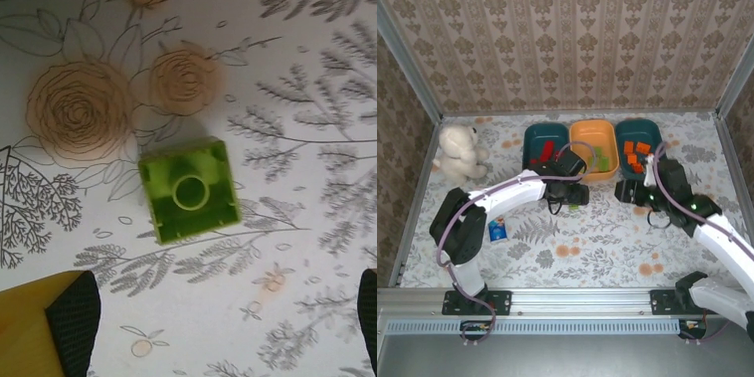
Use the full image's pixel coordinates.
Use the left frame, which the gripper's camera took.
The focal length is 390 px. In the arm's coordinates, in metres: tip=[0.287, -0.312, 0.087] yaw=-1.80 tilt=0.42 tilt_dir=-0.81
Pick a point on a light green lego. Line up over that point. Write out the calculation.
Light green lego: at (188, 190)
Going straight down, the gripper lands at: (195, 227)
Offset right in the image ≈ -0.002 m
Offset up in the image ≈ 0.014 m
Image right, in the arm's axes = (cos(yaw), sin(yaw)) = (cos(-1.80), sin(-1.80)) = (-0.227, -0.974)
Image up, in the arm's axes = (-sin(yaw), cos(yaw)) = (0.974, -0.227)
Move = offset right × image right + offset up × image up = -0.002 × (-0.227, -0.974) + 0.014 × (0.974, -0.227) = (0.014, -0.001) m
Goal = tip + move = (0.287, -0.312) + (0.014, -0.001) = (0.301, -0.313) m
Distance to move = √(0.014² + (-0.001)²) = 0.014 m
Lined up before the move (within 0.02 m)? 0.014 < 0.02, so yes
